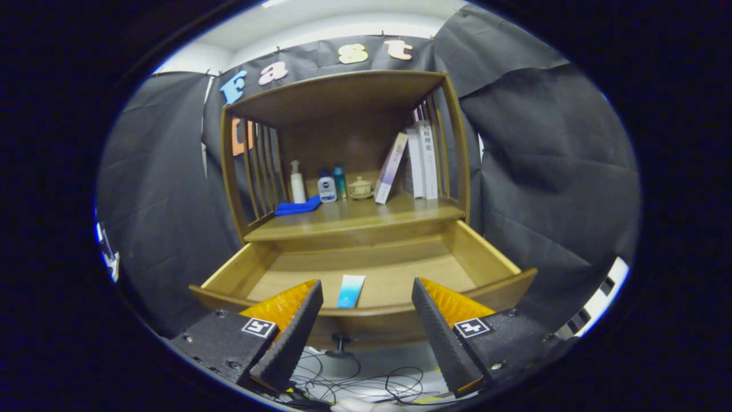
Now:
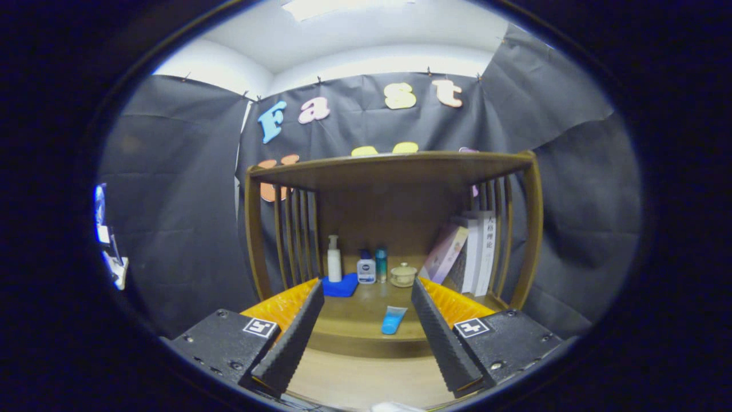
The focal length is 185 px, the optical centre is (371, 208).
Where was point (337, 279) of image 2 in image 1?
[302, 201]
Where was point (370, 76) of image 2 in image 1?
[326, 41]
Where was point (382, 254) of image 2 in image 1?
[339, 171]
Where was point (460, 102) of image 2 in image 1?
[409, 56]
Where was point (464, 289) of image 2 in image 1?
[416, 194]
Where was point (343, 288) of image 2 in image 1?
[307, 205]
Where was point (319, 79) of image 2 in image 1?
[278, 48]
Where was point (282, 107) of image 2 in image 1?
[243, 75]
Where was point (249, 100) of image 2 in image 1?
[211, 76]
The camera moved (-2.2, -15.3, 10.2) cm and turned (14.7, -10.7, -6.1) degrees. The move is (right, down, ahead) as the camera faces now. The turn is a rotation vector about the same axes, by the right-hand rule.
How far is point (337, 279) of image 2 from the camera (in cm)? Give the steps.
Same point in image 1: (302, 201)
Lens distortion: too large to triangulate
Depth by eye ≈ 56.8 cm
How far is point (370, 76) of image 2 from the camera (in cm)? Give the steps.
Same point in image 1: (326, 41)
Lens distortion: too large to triangulate
Depth by eye ≈ 102.1 cm
